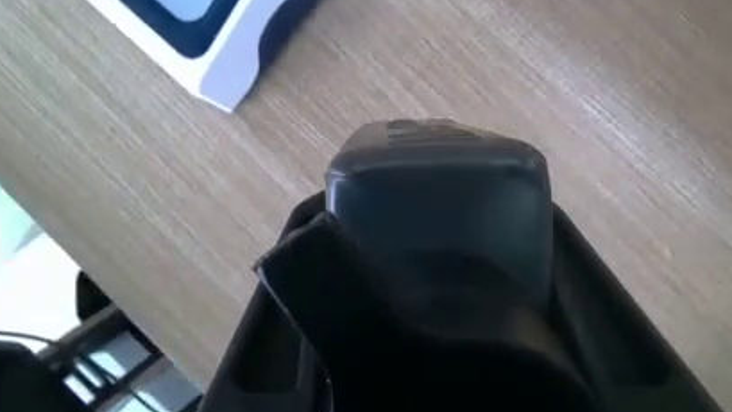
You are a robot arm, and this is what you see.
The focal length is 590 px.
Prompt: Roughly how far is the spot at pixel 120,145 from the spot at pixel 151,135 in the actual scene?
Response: About 2.0 cm, straight-line.

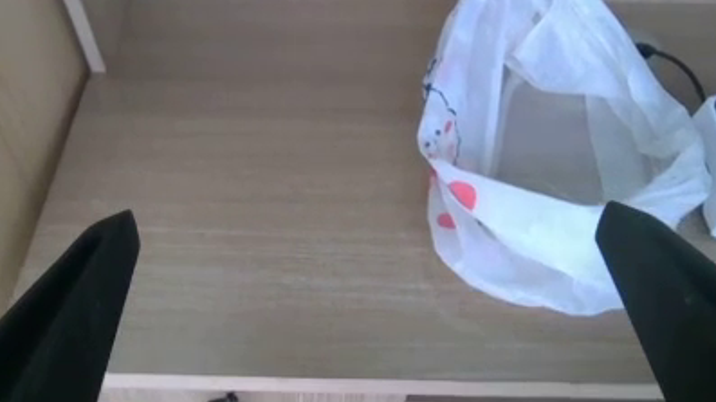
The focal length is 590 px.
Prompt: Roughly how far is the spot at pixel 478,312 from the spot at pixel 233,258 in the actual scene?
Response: About 19.8 cm, straight-line.

